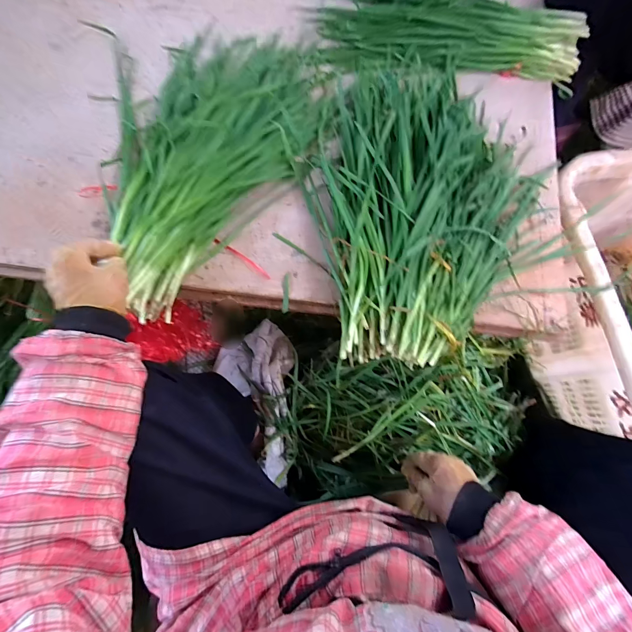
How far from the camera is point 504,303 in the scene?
1.444ft

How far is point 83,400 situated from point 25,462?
5.6 cm

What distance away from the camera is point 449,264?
0.38m

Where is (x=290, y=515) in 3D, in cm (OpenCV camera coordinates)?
(-3.1, 24.2, 39.4)

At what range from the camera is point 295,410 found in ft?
2.02

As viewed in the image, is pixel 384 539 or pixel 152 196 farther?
pixel 152 196

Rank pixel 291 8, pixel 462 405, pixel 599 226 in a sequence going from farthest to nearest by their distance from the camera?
pixel 599 226, pixel 291 8, pixel 462 405

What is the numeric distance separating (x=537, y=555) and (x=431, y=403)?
0.23 m

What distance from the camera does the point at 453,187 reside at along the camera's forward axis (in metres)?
0.43

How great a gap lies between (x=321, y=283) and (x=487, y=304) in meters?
0.23

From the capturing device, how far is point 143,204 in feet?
1.45

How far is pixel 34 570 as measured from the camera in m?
0.23

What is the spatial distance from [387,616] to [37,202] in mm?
689

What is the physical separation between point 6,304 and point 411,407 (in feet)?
2.79

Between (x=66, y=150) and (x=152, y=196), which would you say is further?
(x=66, y=150)

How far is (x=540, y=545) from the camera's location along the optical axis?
0.32 m

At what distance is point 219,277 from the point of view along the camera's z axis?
1.515ft

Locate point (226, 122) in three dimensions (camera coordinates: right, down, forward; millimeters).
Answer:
(-137, -294, 493)

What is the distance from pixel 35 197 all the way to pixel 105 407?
42.7cm

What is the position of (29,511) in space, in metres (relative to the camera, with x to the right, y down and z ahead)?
(-0.208, 0.142, 0.236)

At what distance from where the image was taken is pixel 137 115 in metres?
0.54

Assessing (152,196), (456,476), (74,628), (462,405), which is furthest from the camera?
(462,405)

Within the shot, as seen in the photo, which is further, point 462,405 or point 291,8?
point 291,8
